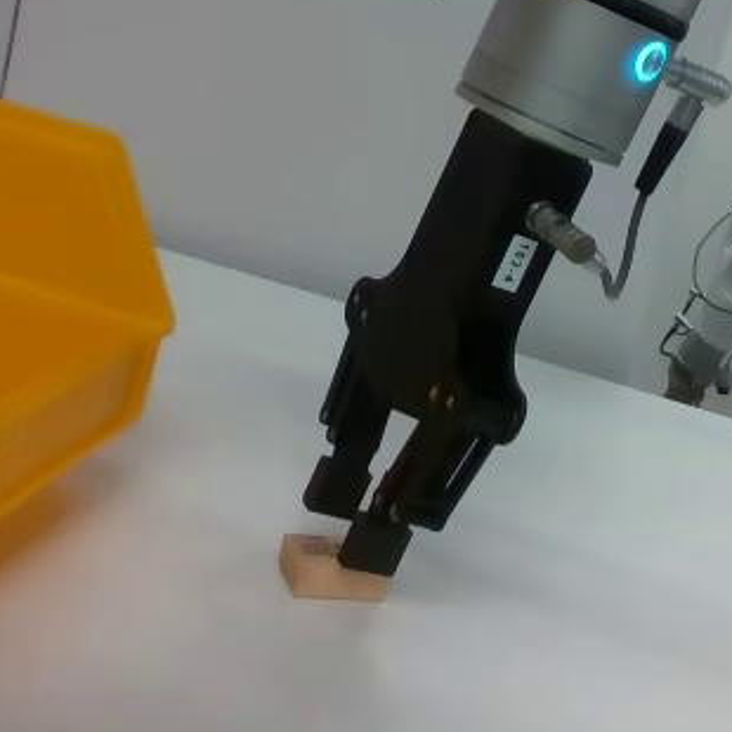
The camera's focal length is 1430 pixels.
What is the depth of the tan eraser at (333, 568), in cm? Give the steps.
Actual span ≈ 2.0 cm
Edge pixels: (332, 598), (335, 539)
Apparent span = √((335 - 332)² + (598 - 539)²) = 59 px
Depth = focal length · actual span / apparent span = 1430 · 2.0 / 59 = 48.5 cm
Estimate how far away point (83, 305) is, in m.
0.507
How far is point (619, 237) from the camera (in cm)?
79.1
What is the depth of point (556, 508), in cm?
58.1
